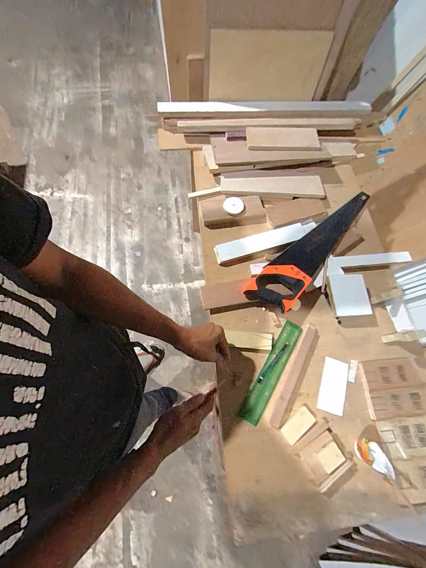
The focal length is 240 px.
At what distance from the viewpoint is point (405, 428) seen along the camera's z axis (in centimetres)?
51.8

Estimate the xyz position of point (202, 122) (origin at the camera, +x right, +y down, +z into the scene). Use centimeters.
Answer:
(-3.4, -50.1, 73.5)

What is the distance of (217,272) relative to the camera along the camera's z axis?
0.639 metres

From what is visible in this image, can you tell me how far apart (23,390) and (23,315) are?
2.50 inches

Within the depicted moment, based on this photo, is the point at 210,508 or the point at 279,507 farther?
the point at 210,508

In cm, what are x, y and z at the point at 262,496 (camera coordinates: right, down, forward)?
(10.1, 43.7, 48.7)

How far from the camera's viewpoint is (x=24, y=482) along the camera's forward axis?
0.201 m

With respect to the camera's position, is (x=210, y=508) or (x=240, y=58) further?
(x=210, y=508)

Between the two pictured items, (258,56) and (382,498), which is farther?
(258,56)

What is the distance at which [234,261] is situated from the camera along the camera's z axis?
646 millimetres

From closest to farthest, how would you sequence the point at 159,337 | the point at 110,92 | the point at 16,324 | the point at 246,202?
1. the point at 16,324
2. the point at 159,337
3. the point at 246,202
4. the point at 110,92

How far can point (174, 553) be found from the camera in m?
1.014

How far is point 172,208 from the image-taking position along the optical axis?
5.426 feet

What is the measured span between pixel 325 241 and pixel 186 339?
48.2cm

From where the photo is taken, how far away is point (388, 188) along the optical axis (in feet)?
3.588

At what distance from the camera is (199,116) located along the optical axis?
750mm

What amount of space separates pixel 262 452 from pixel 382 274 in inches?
21.91

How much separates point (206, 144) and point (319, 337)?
67.0 centimetres

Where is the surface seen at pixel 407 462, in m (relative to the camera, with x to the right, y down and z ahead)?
(0.407, 0.373, 0.496)

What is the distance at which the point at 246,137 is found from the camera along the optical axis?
0.722 metres

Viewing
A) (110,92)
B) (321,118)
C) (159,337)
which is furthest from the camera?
(110,92)

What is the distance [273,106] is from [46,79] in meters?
2.011

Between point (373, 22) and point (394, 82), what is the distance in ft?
1.967
